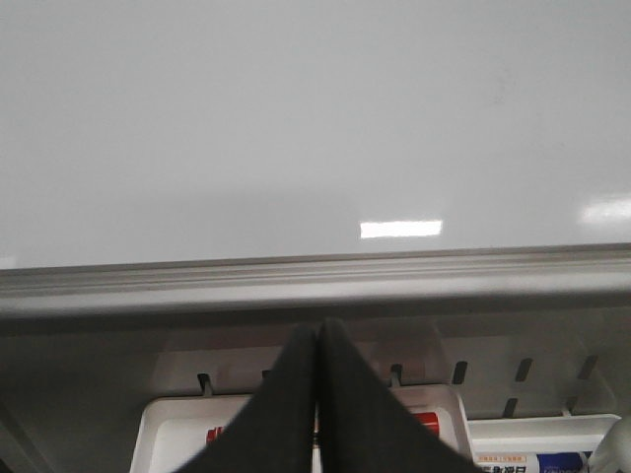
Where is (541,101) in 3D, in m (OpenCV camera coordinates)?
(0.093, -0.052, 0.203)

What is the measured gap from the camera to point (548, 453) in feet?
1.102

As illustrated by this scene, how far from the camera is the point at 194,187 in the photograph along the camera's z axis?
0.666 ft

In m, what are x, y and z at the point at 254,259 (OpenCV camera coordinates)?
(-0.027, 0.014, 0.204)

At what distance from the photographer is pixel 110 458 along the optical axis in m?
0.371

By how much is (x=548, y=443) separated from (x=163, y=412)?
26.4 centimetres

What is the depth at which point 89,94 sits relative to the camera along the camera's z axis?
0.665 ft

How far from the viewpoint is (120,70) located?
0.666ft

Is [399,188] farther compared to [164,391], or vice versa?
[164,391]

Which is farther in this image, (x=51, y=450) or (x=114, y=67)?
(x=51, y=450)

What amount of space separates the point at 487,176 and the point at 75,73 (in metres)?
0.177

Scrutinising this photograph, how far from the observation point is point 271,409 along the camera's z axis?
0.076 meters

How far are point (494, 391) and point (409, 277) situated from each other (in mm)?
174

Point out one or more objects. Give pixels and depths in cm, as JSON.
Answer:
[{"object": "white plastic tray", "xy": [163, 433], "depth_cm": 31.1}]

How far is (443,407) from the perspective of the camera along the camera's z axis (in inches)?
12.72

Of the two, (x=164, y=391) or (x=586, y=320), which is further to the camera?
(x=164, y=391)

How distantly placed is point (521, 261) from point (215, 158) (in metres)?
0.135

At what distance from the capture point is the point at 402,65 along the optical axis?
0.204m
